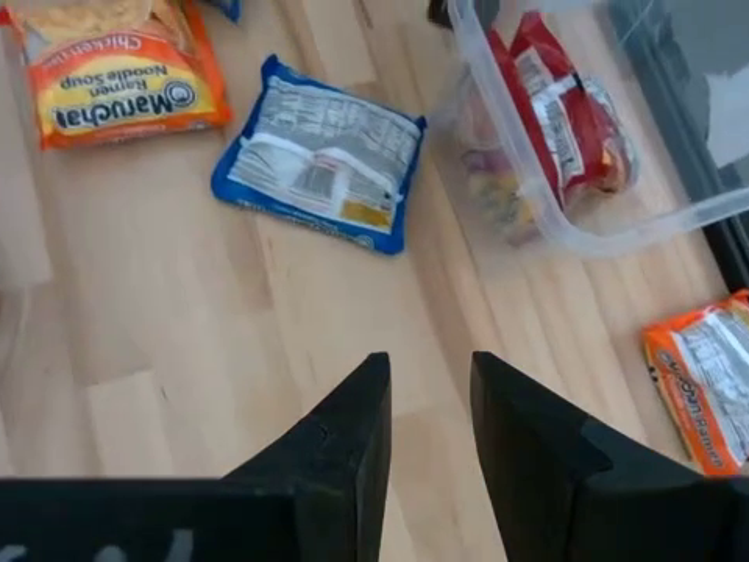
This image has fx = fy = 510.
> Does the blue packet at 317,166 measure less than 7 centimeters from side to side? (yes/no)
no
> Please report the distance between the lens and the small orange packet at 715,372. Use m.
0.395 meters
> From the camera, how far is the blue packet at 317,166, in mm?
372 millimeters
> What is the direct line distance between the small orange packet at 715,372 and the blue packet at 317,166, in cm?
34.7 centimeters
